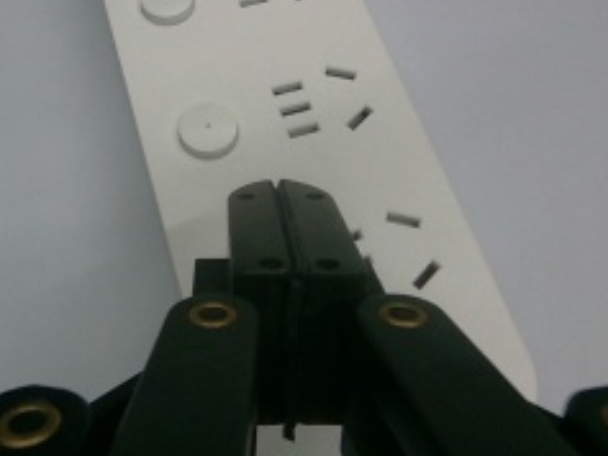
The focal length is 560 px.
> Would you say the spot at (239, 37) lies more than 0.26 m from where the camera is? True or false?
false
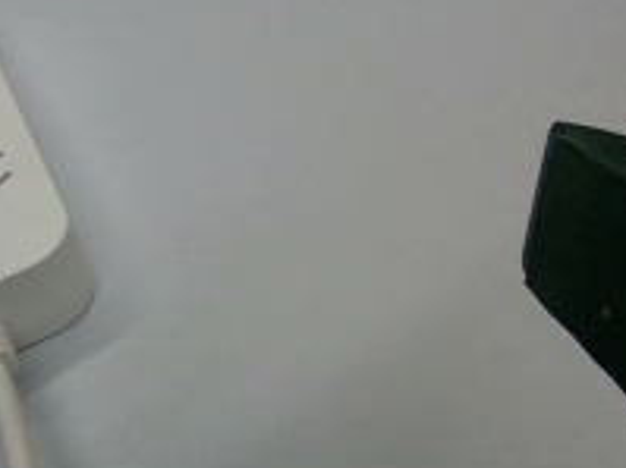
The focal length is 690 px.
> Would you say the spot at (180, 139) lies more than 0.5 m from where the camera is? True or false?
false
